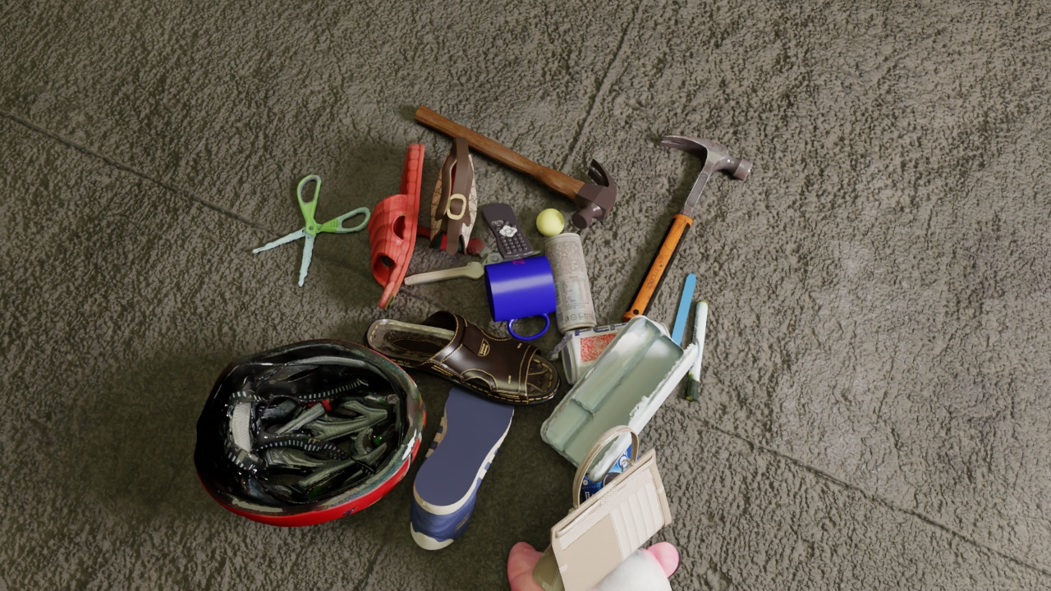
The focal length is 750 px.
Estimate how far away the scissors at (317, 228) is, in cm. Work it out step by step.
Opposite edges: (355, 208), (302, 286)
Real size across the view ≈ 13.3 cm
Size in the image = √((355 − 302)² + (286 − 208)²) = 94 px
Distance from the camera = focal length × real size ÷ size in the image = 750 × 13.3 ÷ 94 = 106.1 cm
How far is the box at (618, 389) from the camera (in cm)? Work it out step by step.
Opposite edges: (667, 331), (563, 456)
Real size across the view ≈ 19.7 cm
Size in the image = √((667 − 563)² + (456 − 331)²) = 163 px
Distance from the camera = focal length × real size ÷ size in the image = 750 × 19.7 ÷ 163 = 90.6 cm
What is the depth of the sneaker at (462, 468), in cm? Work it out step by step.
Opposite edges: (483, 398), (423, 548)
Real size across the view ≈ 20.7 cm
Size in the image = √((483 − 423)² + (548 − 398)²) = 162 px
Distance from the camera = focal length × real size ÷ size in the image = 750 × 20.7 ÷ 162 = 95.8 cm
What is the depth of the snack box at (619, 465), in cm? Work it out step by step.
Opposite edges: (572, 488), (638, 438)
Real size across the view ≈ 11.0 cm
Size in the image = √((638 − 572)² + (488 − 438)²) = 83 px
Distance from the camera = focal length × real size ÷ size in the image = 750 × 11.0 ÷ 83 = 99.4 cm
